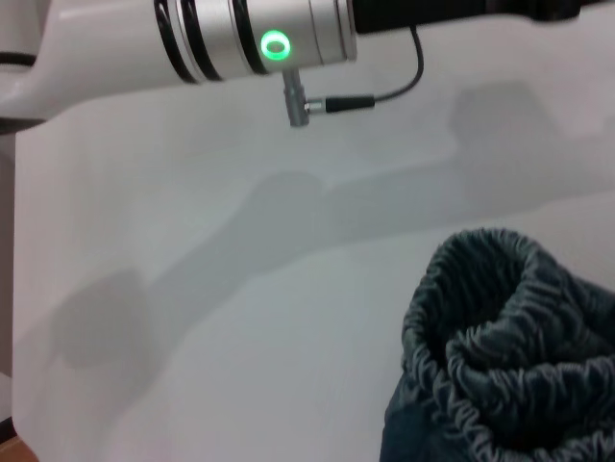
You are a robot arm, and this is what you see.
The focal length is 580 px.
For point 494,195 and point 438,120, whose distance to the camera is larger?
Point 438,120
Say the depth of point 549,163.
Around 37.6 cm
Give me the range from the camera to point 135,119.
Around 57.3 cm
